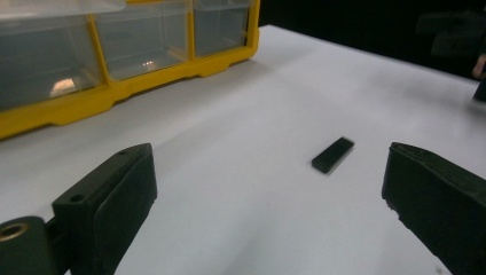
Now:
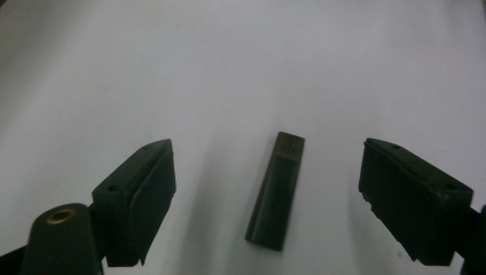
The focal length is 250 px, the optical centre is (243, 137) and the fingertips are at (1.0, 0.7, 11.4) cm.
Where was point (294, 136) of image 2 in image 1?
[347, 141]
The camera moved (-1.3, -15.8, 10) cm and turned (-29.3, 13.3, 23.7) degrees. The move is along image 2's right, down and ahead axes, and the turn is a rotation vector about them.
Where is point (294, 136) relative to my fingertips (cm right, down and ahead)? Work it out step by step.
Same point in image 1: (347, 141)
Lens distortion: small
Corrected for the turn = (347, 141) rotated by (29.3, -13.3, -23.7) degrees = (260, -27)
Disparity in y = -27 - 136 = -163 px
Pixels from centre = -27 - 137 = -164 px
Depth = (focal length * move down - pixels from centre * move ahead) / disparity = (250 * (-15.8) - (-164) * 10) / (-163) = (-3950 - (-1640)) / (-163) = -2310 / (-163) = 14.2 cm
Right of the camera = (x - centre x) * depth / focal length = (294 - 243) * 14.2 / 250 = 2.9 cm
Down from the camera = (y - centre y) * depth / focal length = (136 - 137) * 14.2 / 250 = -0.1 cm
From the fingertips = (right, down, depth) - fingertips = (2.9, -0.1, 14.2) - (1.0, 0.7, 11.4) = (1.9, -0.8, 2.8) cm
Is that point where the fingertips would close? no
